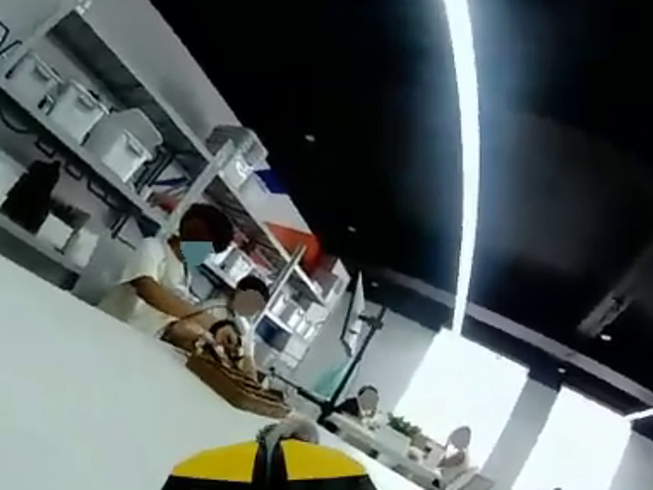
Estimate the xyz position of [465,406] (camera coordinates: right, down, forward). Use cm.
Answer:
(225.7, 240.6, 493.2)

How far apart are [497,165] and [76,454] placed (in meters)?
3.05

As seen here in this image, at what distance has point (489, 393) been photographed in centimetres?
494.4

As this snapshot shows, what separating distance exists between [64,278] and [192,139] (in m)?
1.44

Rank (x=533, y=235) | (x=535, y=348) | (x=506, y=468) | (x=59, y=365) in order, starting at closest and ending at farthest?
1. (x=59, y=365)
2. (x=533, y=235)
3. (x=506, y=468)
4. (x=535, y=348)

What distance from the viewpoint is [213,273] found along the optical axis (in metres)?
3.16

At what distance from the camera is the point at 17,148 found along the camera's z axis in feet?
5.45

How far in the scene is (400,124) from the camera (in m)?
2.75

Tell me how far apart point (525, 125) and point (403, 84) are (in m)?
0.92

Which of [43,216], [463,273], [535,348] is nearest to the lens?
[43,216]

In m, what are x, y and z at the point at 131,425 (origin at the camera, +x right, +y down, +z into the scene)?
(-0.249, 0.236, 0.378)

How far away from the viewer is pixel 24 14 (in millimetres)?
1348

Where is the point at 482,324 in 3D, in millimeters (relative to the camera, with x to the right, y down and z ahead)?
(2518, 1181, 5275)

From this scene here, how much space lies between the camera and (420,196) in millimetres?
3431

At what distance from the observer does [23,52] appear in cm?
110.0

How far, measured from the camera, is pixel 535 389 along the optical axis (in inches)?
187.32

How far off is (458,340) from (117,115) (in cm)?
556.8

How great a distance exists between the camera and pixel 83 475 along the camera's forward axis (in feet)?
0.69

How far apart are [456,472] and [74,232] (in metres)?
4.26

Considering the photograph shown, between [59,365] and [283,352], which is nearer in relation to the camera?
[59,365]

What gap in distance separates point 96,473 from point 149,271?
3.857 feet

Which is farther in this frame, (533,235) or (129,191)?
(533,235)
